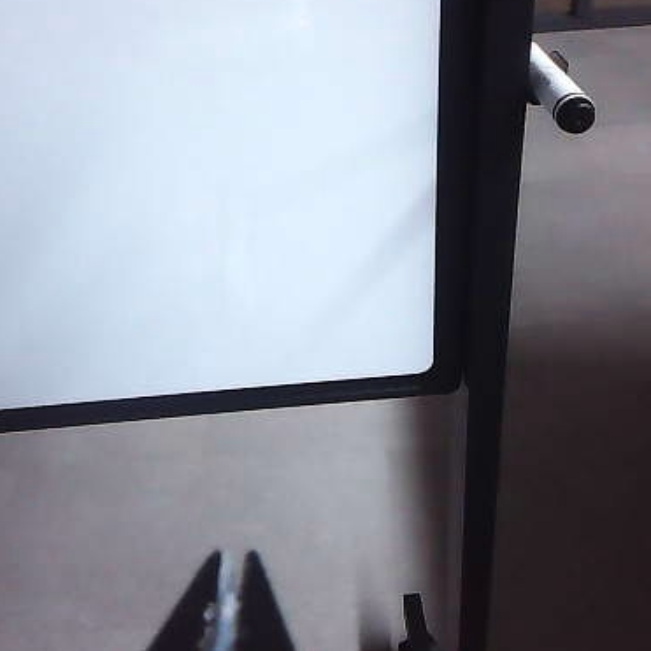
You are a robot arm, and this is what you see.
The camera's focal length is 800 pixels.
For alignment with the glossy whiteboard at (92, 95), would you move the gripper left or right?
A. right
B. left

B

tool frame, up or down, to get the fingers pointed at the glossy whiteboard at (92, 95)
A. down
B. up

A

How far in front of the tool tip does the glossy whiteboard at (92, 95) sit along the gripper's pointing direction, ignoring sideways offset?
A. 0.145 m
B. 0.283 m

B

